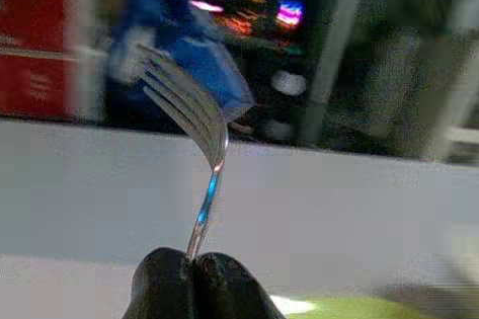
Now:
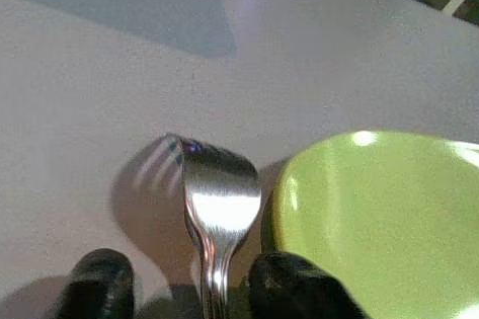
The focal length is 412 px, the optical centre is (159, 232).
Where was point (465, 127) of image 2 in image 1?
[362, 276]
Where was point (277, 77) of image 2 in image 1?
hidden
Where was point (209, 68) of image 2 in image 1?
hidden
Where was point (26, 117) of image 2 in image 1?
out of view
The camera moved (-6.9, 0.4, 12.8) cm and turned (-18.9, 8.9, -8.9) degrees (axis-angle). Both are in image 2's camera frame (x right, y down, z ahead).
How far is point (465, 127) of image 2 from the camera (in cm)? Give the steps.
Match in image 1: (362, 276)
Lens distortion: small
With the camera's turn undone = (362, 276) rotated by (18.9, -8.9, 8.9) degrees = (290, 165)
Parallax in x = 290 − 465 = -175 px
Pixels from centre = 290 − 159 = 131 px
Depth = (focal length × move right − pixels from centre × move ahead) / parallax = (412 × (-6.9) − 131 × 12.8) / (-175) = (-2842.8 − 1676.8) / (-175) = -4519.6 / (-175) = 25.8 cm
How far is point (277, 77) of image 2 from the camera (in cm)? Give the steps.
Match in image 1: hidden, so can't triangulate
Depth ≈ 21.2 cm
